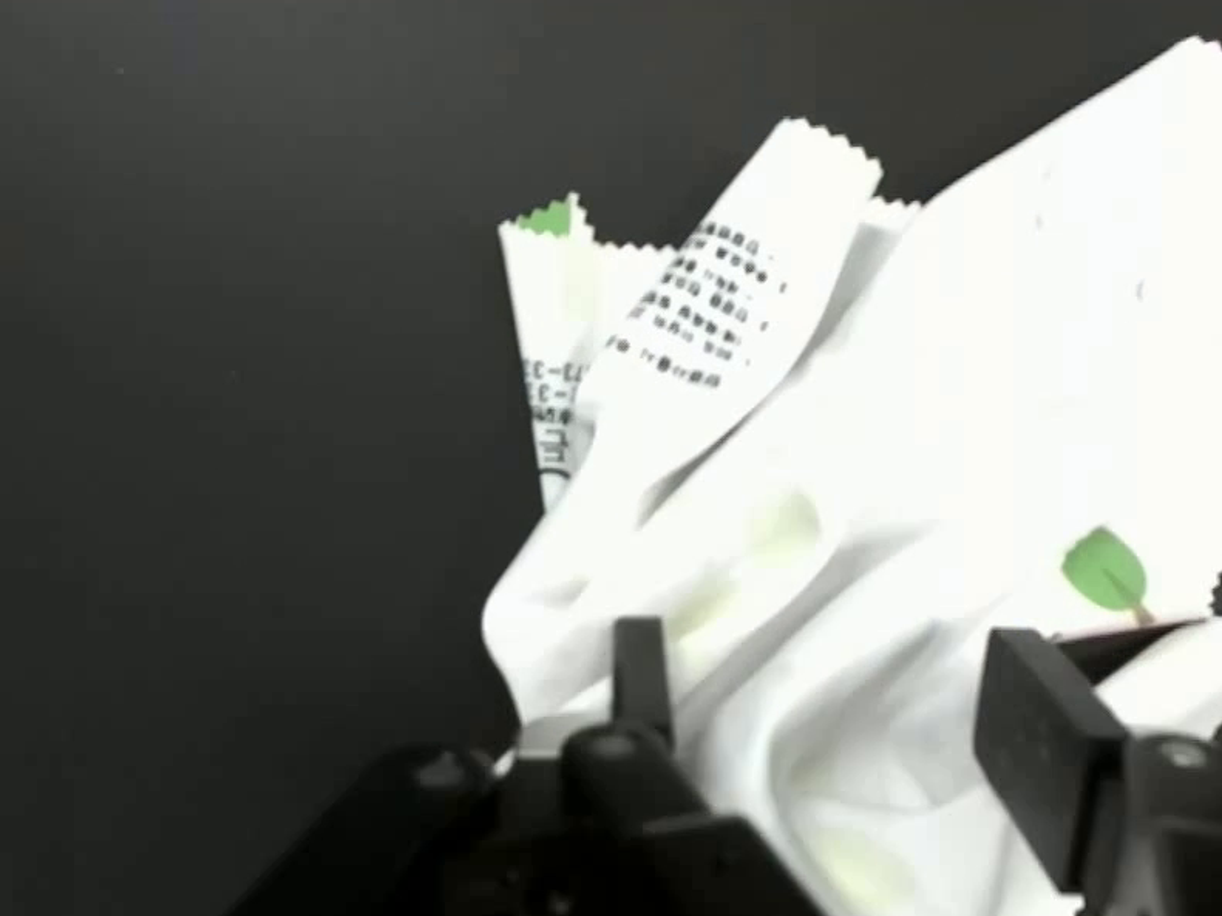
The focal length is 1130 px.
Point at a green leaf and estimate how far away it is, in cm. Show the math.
Position in the image: (1102, 566)
Edges: (1077, 542), (1145, 610)
Span in the image = √((1145 − 1077)² + (610 − 542)²) = 96 px
Physical span ≈ 1.8 cm
Depth = focal length × physical span / span in the image = 1130 × 1.8 / 96 = 21.2 cm
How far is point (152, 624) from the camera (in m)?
0.204
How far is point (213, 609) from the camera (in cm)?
20.4
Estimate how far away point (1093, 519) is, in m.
0.202
